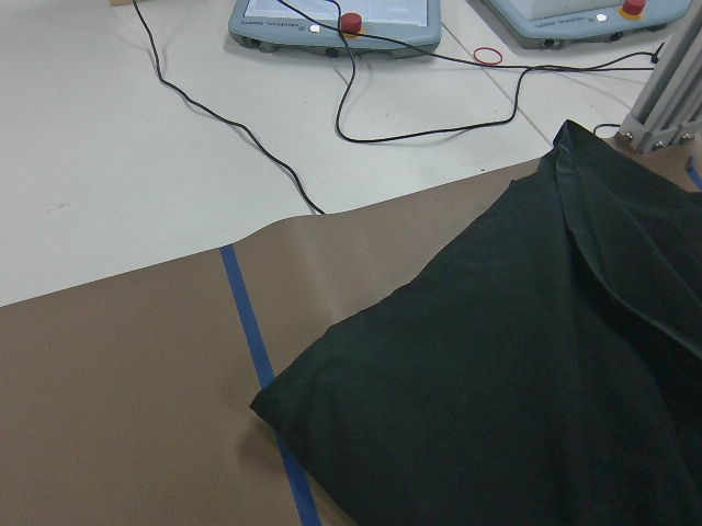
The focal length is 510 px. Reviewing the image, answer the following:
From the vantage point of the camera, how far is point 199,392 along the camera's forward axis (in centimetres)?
32.2

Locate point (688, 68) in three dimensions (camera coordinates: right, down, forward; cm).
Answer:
(25.7, -15.1, 38.7)

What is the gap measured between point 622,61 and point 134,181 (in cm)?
67.7

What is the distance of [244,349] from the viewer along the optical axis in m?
0.340

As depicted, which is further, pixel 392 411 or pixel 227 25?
pixel 227 25

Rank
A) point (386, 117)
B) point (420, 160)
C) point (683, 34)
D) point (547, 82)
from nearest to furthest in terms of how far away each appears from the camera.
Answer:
1. point (683, 34)
2. point (420, 160)
3. point (386, 117)
4. point (547, 82)

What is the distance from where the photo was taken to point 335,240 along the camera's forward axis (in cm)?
39.4

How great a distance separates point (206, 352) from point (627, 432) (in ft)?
0.878

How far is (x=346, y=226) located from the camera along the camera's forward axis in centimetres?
40.3

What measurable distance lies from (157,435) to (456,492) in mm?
179

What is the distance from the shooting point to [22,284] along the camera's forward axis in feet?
1.592

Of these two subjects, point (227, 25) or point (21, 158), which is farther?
point (227, 25)

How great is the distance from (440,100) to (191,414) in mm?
518

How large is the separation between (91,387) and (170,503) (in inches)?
3.66

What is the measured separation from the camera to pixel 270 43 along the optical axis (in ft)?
2.305

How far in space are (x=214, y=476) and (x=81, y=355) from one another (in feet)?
0.405

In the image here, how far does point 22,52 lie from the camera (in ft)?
2.335

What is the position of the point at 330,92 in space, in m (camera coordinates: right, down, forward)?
(-0.028, -0.229, 0.673)

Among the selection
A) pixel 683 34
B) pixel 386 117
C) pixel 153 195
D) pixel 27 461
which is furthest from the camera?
pixel 386 117

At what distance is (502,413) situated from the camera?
30.5 cm

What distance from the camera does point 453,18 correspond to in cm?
78.7

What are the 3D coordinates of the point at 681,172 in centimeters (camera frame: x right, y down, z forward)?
(28.9, -8.2, 44.6)

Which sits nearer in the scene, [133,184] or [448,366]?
[448,366]
